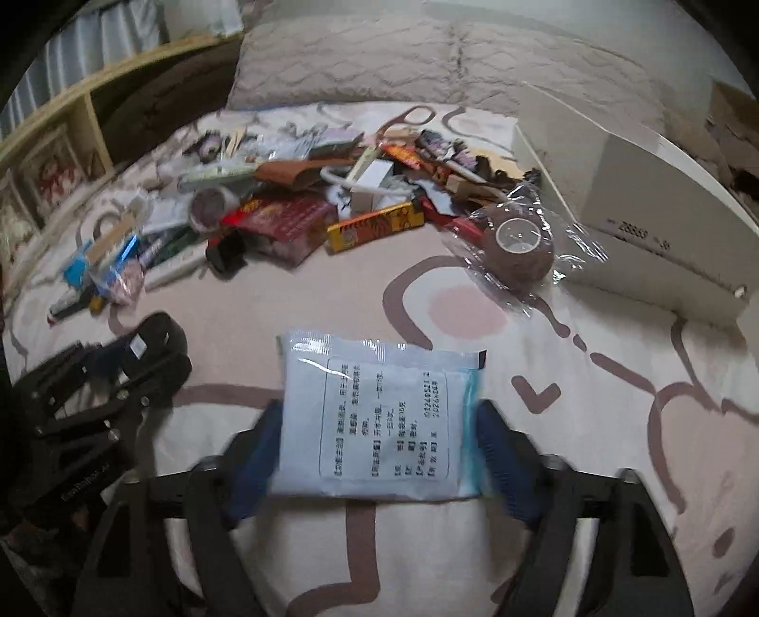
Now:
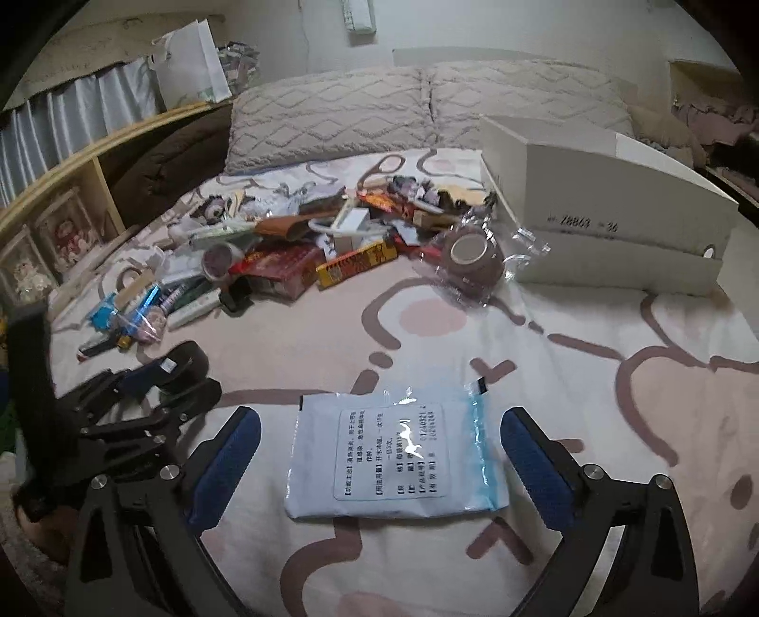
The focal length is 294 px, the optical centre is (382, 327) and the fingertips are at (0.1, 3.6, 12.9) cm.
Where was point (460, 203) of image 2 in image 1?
[500, 174]
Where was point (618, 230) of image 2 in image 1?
[670, 249]
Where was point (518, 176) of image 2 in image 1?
[583, 165]
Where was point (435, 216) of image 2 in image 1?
[474, 185]
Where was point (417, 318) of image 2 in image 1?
[450, 310]
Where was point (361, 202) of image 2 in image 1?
[383, 153]
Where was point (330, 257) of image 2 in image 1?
[344, 215]
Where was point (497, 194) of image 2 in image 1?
[542, 173]
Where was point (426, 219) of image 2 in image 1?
[463, 186]
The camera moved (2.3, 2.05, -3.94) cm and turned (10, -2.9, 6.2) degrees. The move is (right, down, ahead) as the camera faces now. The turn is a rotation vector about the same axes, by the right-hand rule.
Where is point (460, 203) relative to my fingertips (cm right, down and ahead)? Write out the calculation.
Match in image 1: (500, 174)
Lens distortion: too large to triangulate
Depth ~ 27.3 cm
Right of the camera ~ 8.0 cm
Down from the camera ~ -12.6 cm
Offset = (right, down, depth) - fingertips = (8.0, -12.6, 27.3) - (0.1, 3.6, 12.9) = (7.9, -16.2, 14.4) cm
If I closed now, would that point be between the fingertips? no
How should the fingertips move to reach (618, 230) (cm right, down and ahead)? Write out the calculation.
Match in image 1: (670, 249)
Lens distortion: too large to triangulate
Depth ~ 16.7 cm
Right of the camera ~ 18.8 cm
Down from the camera ~ -7.7 cm
Offset = (right, down, depth) - fingertips = (18.8, -7.7, 16.7) - (0.1, 3.6, 12.9) = (18.7, -11.3, 3.8) cm
If I closed now, would that point be between the fingertips? no
